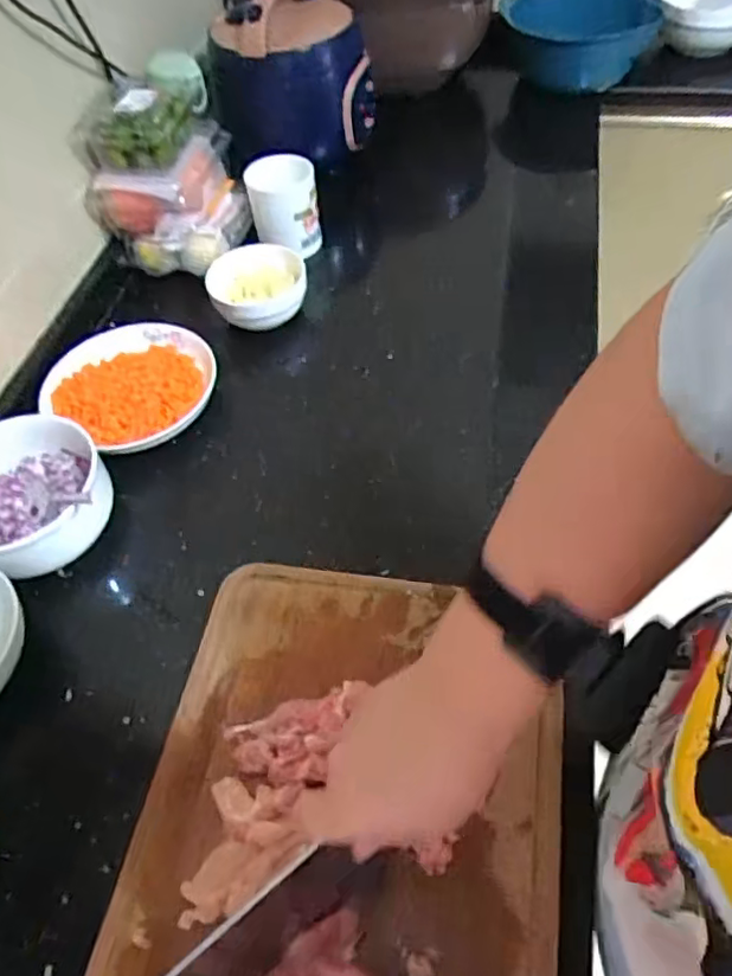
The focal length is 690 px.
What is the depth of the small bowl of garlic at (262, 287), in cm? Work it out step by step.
Edge pixels: (205, 287), (307, 287)
Physical size: about 12.1 cm
Apparent size = 307 - 205 = 102 px
Distance = focal length * physical size / apparent size = 690 * 12.1 / 102 = 81.9 cm
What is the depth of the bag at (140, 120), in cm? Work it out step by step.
Edge pixels: (74, 127), (192, 127)
Physical size: about 13.9 cm
Apparent size = 192 - 74 = 118 px
Distance = focal length * physical size / apparent size = 690 * 13.9 / 118 = 81.3 cm
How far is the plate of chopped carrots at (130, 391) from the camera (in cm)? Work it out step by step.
Edge pixels: (41, 387), (214, 386)
Physical size: about 18.8 cm
Apparent size = sqrt((214 - 41)^2 + (387 - 386)^2) = 173 px
Distance = focal length * physical size / apparent size = 690 * 18.8 / 173 = 75.0 cm
